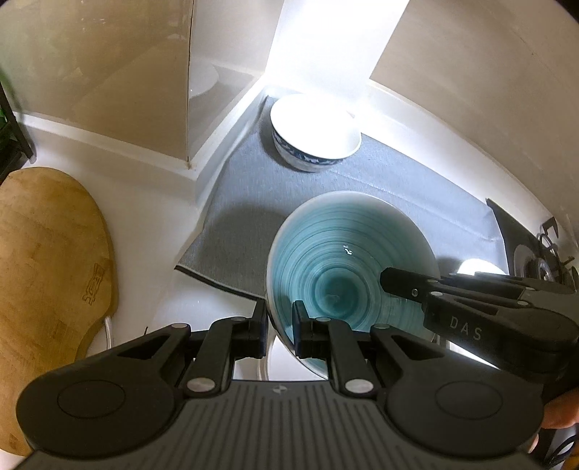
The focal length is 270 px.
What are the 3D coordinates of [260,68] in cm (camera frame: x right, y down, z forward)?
(-2.9, -25.0, 32.5)

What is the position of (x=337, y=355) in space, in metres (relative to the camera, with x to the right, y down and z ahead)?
(0.017, 0.032, 0.076)

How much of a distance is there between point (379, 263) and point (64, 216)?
313 mm

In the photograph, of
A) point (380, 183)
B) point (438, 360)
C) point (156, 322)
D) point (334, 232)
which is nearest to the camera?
point (438, 360)

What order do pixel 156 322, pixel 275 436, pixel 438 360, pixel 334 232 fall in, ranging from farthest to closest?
pixel 156 322, pixel 334 232, pixel 438 360, pixel 275 436

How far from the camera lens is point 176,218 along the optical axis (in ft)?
0.89

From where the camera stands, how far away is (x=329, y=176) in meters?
0.34

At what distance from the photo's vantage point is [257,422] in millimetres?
50

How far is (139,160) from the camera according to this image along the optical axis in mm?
251

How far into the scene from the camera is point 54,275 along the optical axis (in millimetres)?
198

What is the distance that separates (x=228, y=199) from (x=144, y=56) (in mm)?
175

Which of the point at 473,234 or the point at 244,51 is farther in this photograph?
the point at 473,234

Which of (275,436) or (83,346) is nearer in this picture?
(275,436)

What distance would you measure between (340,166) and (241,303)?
21.7 cm

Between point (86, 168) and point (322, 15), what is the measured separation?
0.35 metres

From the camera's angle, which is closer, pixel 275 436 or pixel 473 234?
pixel 275 436

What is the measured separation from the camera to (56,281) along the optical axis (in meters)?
0.20

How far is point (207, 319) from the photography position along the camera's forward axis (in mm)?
245

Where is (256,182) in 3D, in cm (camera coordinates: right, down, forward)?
(-2.9, -7.5, 30.9)

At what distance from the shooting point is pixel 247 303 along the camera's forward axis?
10.32 inches

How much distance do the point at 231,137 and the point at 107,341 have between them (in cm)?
26.2

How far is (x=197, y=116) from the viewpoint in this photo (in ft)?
0.73

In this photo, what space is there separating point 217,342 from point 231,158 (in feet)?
0.90
